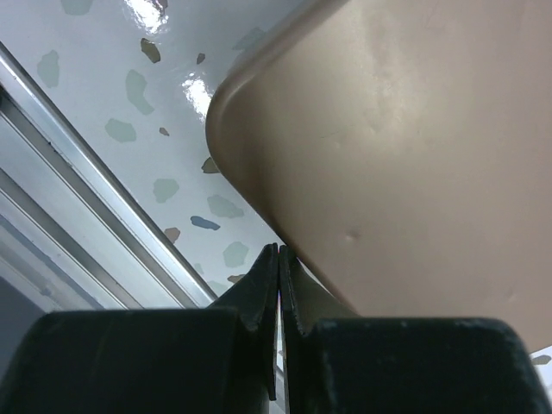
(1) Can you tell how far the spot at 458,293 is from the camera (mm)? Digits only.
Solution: 149
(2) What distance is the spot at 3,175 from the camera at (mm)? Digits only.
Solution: 162
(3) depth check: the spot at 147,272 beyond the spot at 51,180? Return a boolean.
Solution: True
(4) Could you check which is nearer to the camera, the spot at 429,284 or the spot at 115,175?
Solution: spot at 429,284
